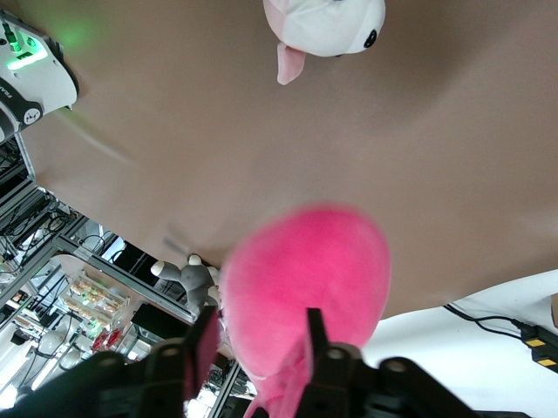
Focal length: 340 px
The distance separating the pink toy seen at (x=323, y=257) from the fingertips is 5.2 cm.
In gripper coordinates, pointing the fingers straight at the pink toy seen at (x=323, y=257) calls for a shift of 3.2 cm to the right and 3.8 cm up.
